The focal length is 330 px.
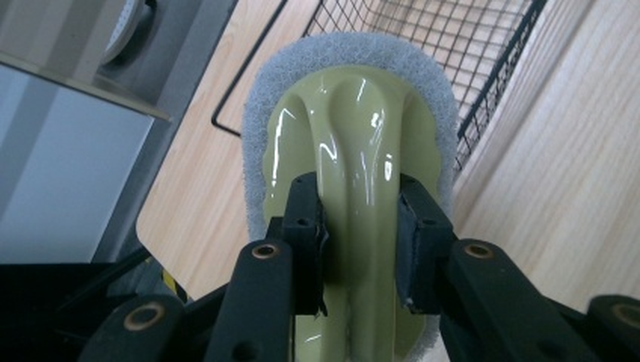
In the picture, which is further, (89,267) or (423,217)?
(89,267)

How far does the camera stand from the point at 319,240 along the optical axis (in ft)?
0.26

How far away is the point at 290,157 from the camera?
10.3 cm

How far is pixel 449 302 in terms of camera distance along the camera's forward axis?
2.82 inches

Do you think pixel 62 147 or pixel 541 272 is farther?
pixel 62 147

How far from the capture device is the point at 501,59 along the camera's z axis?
0.580 feet

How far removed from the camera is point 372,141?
0.09 m

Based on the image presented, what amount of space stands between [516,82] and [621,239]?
0.417 ft

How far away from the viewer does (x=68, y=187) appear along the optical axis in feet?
3.77

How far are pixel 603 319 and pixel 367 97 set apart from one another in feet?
0.22

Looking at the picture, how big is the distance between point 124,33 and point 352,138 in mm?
1923

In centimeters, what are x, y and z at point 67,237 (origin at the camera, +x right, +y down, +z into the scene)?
(-92.8, 21.1, 119.6)

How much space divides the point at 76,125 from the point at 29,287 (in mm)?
562

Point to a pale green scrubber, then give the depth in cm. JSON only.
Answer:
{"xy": [355, 142], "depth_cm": 8.7}

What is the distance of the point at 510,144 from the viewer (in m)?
0.24

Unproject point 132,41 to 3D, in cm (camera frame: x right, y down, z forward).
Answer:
(-97.6, -72.8, 169.7)

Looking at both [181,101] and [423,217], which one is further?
[181,101]

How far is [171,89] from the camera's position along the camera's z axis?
4.849 feet
